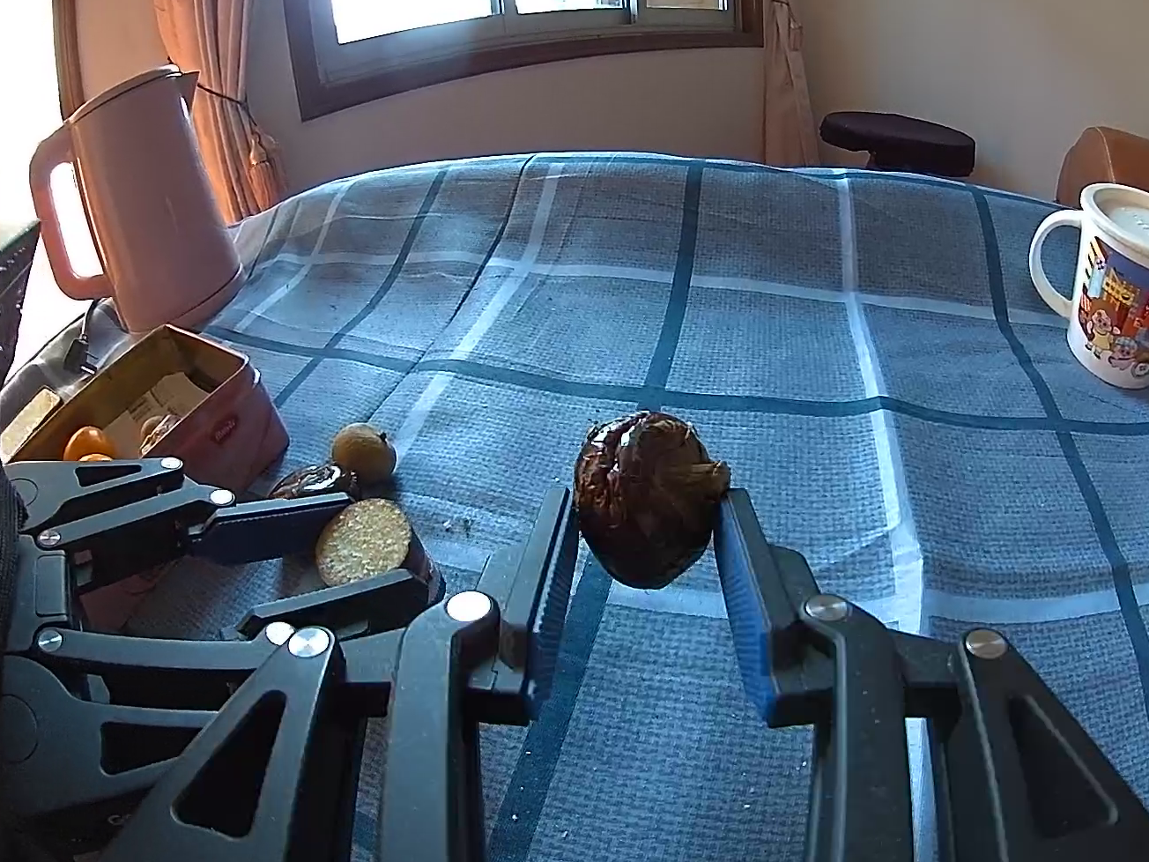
Prompt: Would it be false to say the small tan round fruit at pixel (363, 449) is to the left of the wrinkled dark fruit at pixel (647, 486) from the camera's view?
Response: No.

Prompt: Would an on-camera flash light the small tan round fruit at pixel (363, 449) less strongly than the wrinkled dark fruit at pixel (647, 486)?
Response: Yes.

Prompt: To touch the wrinkled dark fruit at pixel (647, 486), would the camera have to travel farther than the small tan round fruit at pixel (363, 449) is from it?
Response: No.

Prompt: If I tell someone standing where the camera is to look right of the small tan round fruit at pixel (363, 449) to find the wrinkled dark fruit at pixel (647, 486), is that correct advice?
Response: Yes.

